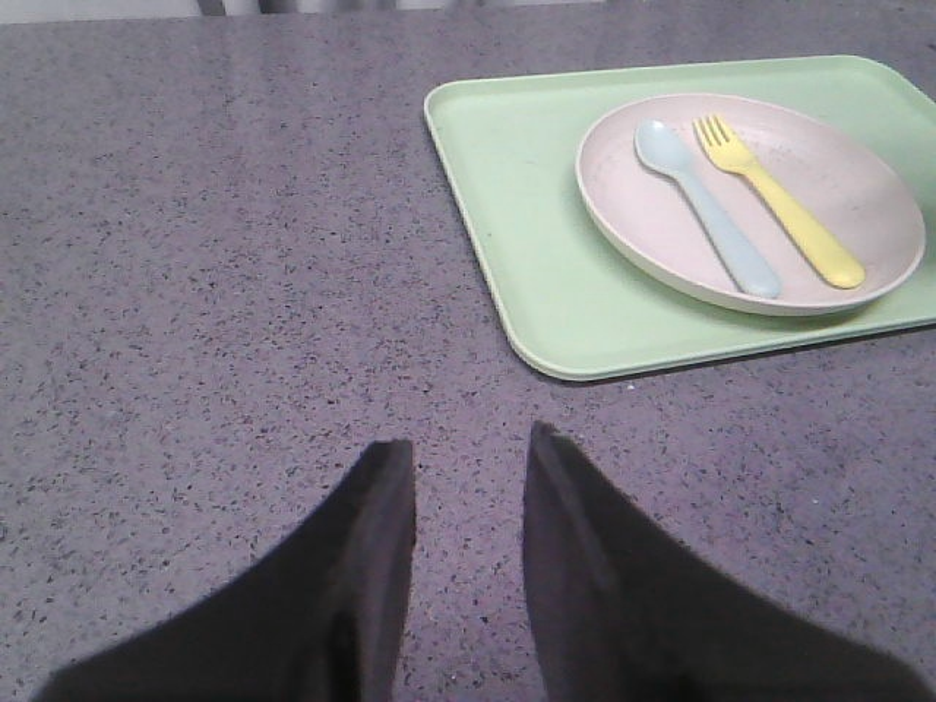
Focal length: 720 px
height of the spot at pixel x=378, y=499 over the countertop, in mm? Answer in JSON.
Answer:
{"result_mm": 190}
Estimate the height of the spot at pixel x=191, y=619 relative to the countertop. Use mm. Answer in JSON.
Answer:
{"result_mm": 207}
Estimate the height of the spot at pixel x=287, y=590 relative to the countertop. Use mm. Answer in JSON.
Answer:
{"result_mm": 204}
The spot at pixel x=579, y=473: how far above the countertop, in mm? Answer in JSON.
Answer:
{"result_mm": 188}
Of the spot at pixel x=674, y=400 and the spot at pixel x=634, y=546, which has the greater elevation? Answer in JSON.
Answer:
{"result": "spot at pixel x=634, y=546"}
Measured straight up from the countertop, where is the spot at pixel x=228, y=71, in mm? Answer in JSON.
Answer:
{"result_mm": 0}
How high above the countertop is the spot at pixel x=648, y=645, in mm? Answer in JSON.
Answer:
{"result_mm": 211}
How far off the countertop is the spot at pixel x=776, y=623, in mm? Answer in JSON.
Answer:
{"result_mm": 211}
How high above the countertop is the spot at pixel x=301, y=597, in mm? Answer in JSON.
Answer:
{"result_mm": 205}
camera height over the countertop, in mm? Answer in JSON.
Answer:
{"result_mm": 276}
